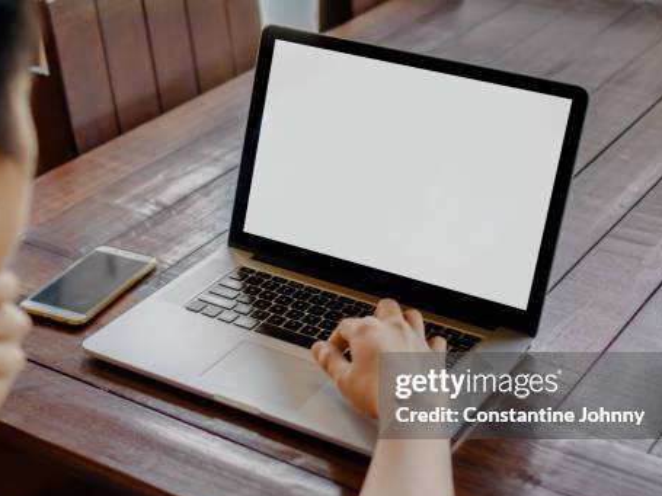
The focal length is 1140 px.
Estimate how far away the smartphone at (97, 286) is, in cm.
132.9
